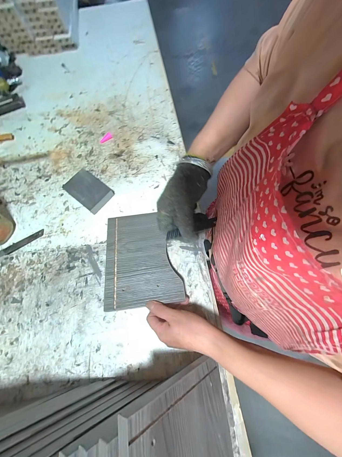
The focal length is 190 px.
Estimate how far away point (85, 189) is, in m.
0.430
